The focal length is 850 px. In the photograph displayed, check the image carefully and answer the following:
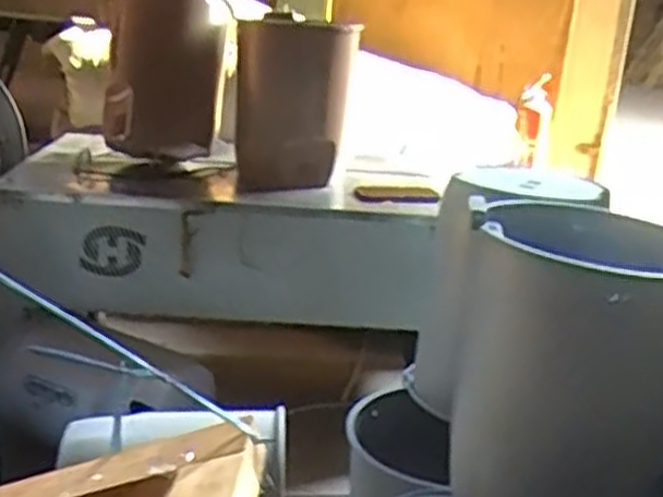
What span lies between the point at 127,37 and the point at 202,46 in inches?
11.62

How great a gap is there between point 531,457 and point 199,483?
1.919 feet

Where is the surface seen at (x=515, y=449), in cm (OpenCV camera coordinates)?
(19.5, 21.4, 91.3)

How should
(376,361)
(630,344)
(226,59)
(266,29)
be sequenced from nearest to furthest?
1. (630,344)
2. (266,29)
3. (226,59)
4. (376,361)

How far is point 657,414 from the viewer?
0.895 meters

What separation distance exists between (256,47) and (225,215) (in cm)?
32.0

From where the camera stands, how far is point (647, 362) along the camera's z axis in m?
0.873

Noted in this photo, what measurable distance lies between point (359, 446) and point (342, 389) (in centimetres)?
91.0

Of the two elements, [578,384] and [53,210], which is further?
[53,210]

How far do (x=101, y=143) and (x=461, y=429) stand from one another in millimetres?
1175

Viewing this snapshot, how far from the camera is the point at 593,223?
99.5 centimetres

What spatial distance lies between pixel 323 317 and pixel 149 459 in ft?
5.084

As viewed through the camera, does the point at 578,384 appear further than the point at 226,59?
No

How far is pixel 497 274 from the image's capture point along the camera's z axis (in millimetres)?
918

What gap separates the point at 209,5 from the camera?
1.719 meters

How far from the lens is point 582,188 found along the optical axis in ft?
3.880

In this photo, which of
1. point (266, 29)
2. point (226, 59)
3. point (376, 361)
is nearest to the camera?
point (266, 29)

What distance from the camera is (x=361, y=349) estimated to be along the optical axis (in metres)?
2.045

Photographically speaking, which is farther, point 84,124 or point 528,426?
point 84,124

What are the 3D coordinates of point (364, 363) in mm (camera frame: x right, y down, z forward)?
(80, 277, 2057)

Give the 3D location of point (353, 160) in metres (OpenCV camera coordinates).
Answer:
(0.056, -0.219, 2.119)

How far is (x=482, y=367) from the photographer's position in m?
0.943

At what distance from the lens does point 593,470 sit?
2.946ft
